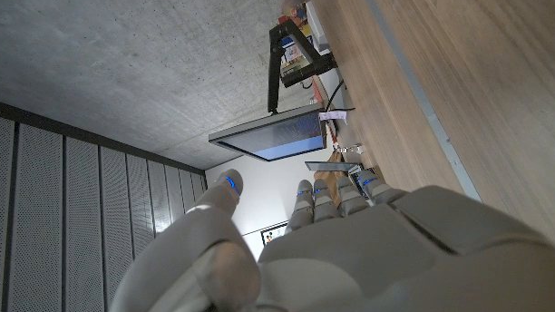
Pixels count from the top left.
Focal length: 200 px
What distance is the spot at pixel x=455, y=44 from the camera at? 181 millimeters, roughly.
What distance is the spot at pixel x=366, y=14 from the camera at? 325 millimeters, roughly.
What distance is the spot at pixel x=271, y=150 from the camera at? 865 millimeters, roughly.
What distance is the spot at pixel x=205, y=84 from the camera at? 1355 millimeters, roughly.
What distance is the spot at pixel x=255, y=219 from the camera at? 2310 millimeters, roughly.
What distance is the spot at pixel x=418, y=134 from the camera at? 280 millimeters, roughly.
